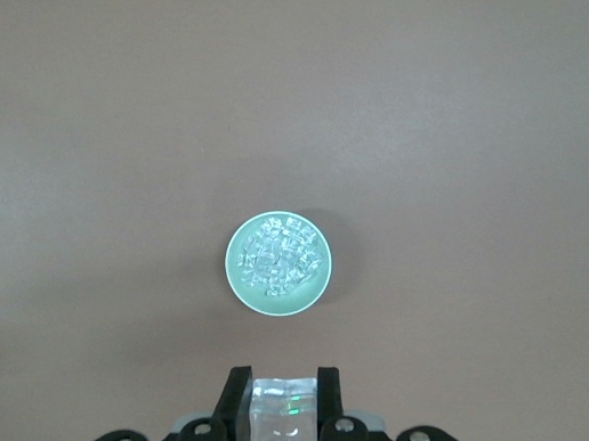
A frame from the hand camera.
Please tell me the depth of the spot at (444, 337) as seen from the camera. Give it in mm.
607

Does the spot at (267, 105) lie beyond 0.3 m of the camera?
yes

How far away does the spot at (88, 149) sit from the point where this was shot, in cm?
61.2

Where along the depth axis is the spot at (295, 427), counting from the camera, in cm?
14.4

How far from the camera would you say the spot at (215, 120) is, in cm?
60.0

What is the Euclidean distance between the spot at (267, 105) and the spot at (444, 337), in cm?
40.3

